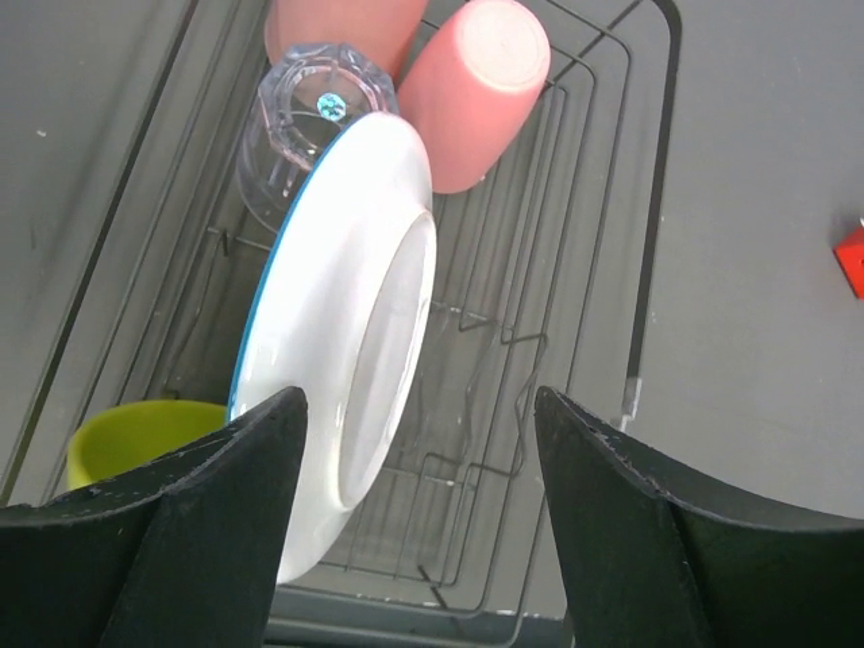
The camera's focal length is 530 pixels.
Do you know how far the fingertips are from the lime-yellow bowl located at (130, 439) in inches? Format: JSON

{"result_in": 6.9}

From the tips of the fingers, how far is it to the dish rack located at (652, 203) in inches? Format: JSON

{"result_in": 14.7}

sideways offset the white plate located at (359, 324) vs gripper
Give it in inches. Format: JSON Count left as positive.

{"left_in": 0.8}

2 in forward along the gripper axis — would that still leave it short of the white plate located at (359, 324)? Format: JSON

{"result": false}

